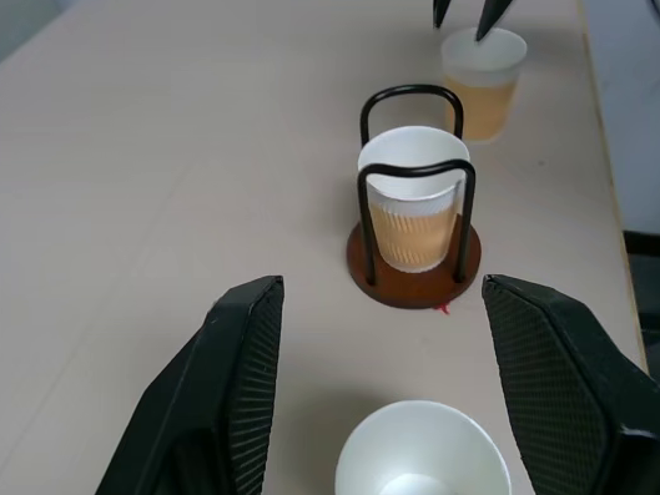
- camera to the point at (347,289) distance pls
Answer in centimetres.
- approx. 36.8 centimetres
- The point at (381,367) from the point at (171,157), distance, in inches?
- approx. 12.1 inches
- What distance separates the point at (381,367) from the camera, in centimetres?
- approx. 32.6 centimetres
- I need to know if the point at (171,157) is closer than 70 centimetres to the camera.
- yes
